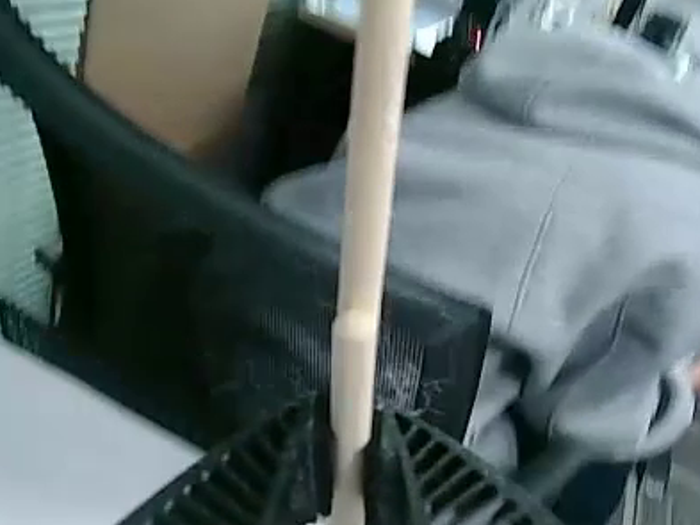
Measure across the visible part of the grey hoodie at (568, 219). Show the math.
Real span ≈ 43.7 cm
Edge pixels: (557, 34), (583, 457)
Span in the image = √((583 − 557)² + (457 − 34)²) = 424 px
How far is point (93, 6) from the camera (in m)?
1.011
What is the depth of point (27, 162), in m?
1.092
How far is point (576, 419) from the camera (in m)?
0.834
